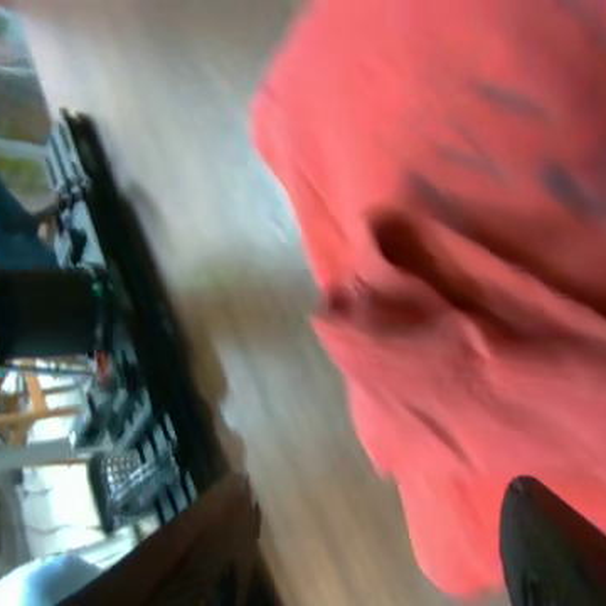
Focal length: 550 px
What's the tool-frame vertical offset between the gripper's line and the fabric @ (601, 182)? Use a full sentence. In the end effector frame, the vertical misalignment between the approach axis and the fabric @ (601, 182) is 3.9 centimeters up.
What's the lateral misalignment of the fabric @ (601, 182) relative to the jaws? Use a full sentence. Lining my fingers up with the fabric @ (601, 182) takes a sideways move of 6.1 centimeters to the right.
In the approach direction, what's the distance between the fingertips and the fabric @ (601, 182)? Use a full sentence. For the fingertips to be even with the fabric @ (601, 182), the arm must advance 7.6 centimeters.
